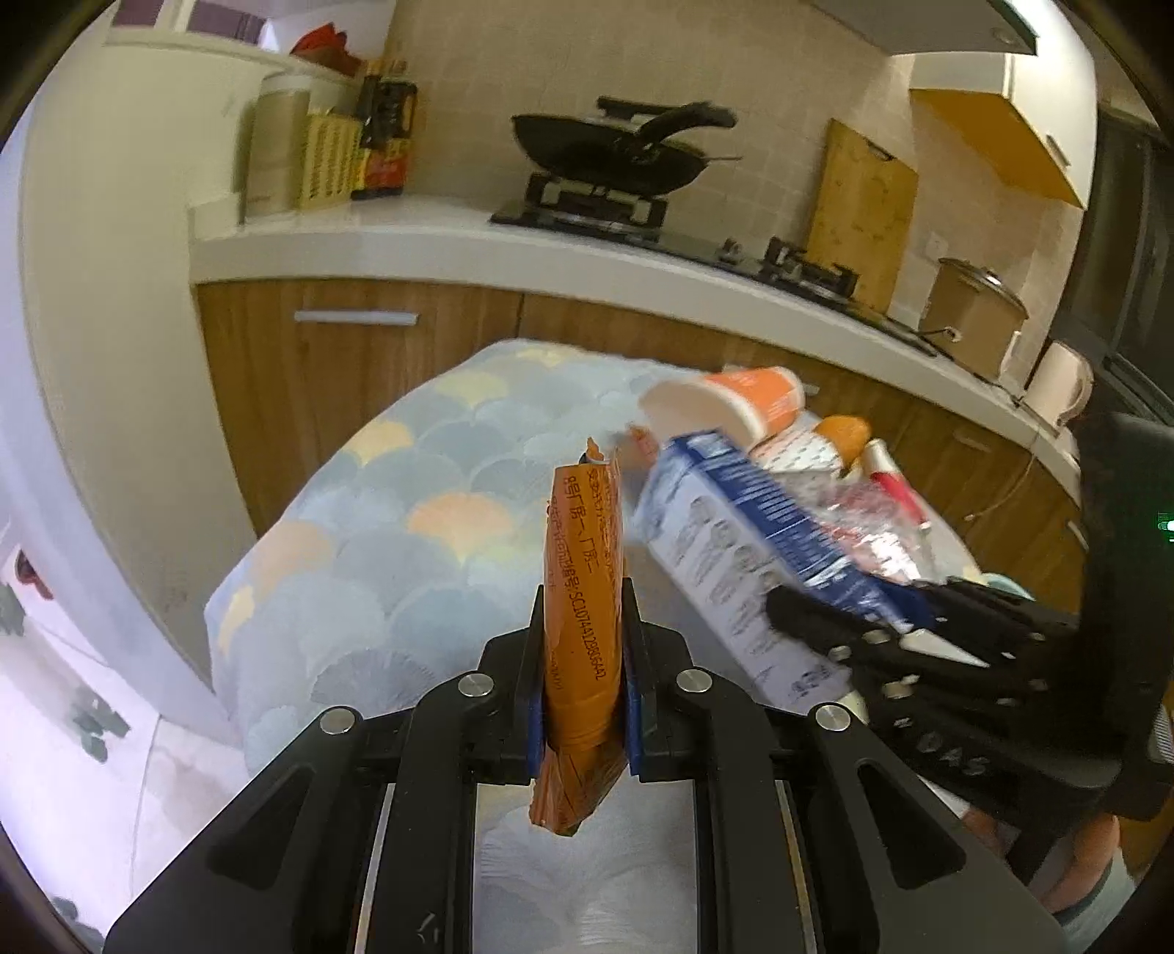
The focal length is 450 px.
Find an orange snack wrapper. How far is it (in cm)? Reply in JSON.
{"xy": [585, 759], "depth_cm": 7.7}
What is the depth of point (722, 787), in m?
0.050
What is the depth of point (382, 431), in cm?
28.0
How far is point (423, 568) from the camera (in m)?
0.212
